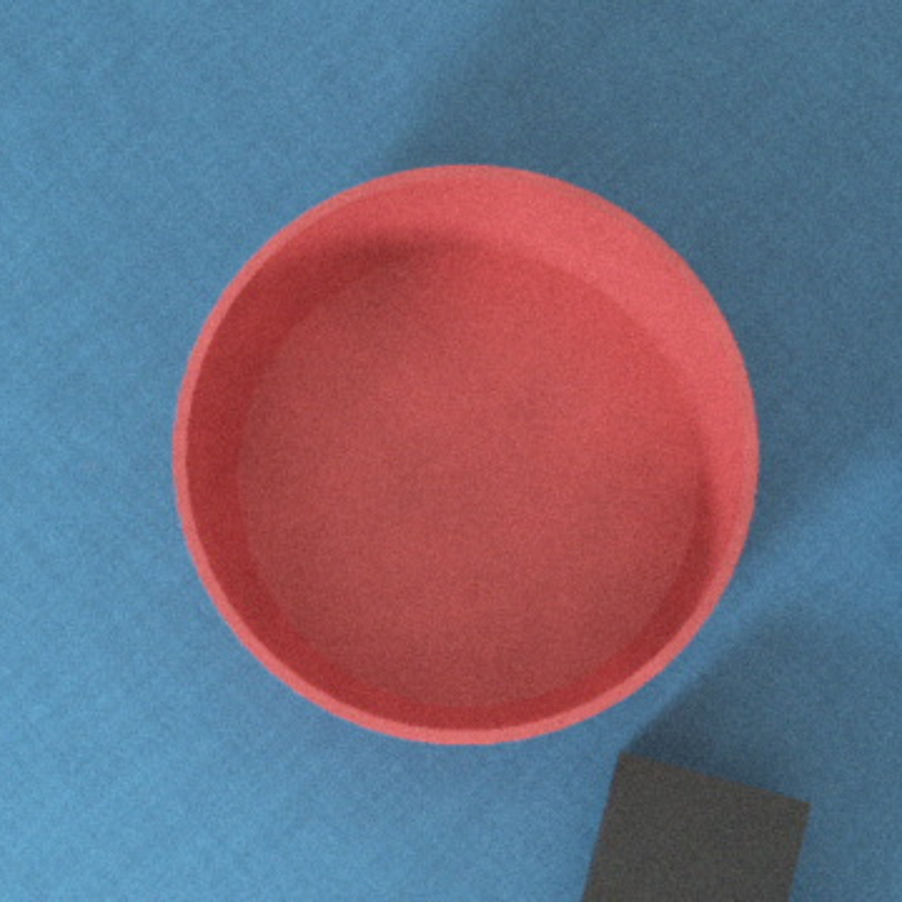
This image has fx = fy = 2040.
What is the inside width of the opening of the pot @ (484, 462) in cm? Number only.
13.5

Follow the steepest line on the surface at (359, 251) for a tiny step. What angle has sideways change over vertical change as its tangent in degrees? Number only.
12

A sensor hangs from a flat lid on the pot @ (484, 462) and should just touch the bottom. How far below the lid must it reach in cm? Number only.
4.9

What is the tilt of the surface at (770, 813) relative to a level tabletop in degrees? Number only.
0

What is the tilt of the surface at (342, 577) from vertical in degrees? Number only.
90

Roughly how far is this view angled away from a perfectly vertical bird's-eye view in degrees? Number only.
8

